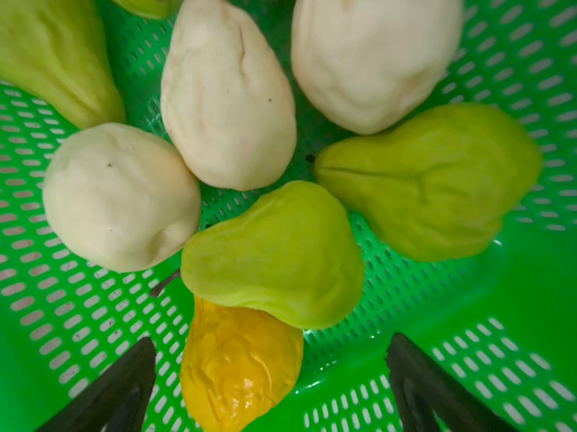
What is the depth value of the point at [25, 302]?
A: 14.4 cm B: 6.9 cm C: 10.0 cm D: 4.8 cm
C
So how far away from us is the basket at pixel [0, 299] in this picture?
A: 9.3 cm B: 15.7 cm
A
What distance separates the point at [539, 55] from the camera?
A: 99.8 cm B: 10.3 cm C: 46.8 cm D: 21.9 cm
B
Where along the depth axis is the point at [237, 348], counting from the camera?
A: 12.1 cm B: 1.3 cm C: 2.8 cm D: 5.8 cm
A
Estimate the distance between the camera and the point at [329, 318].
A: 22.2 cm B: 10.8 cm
B
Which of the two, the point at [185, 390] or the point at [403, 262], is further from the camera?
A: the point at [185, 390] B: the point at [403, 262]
B
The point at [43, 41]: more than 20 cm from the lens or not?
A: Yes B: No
B
